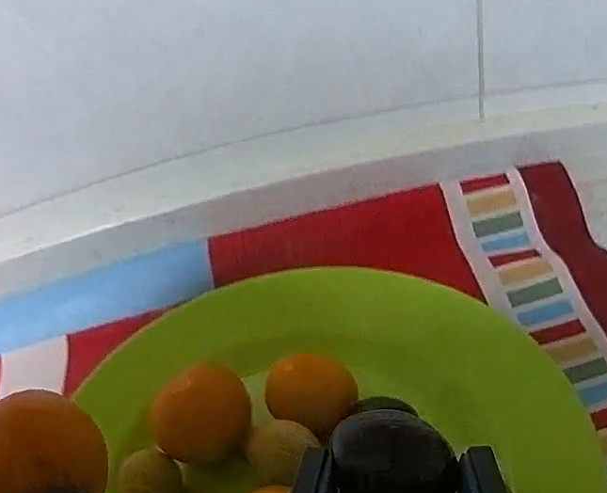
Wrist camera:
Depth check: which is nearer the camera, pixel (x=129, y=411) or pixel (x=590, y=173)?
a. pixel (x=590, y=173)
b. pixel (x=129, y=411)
b. pixel (x=129, y=411)
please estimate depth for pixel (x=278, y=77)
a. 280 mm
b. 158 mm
a. 280 mm
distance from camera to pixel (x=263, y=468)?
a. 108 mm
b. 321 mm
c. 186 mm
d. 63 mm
c. 186 mm
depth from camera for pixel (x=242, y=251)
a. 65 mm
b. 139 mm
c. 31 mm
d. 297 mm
d. 297 mm
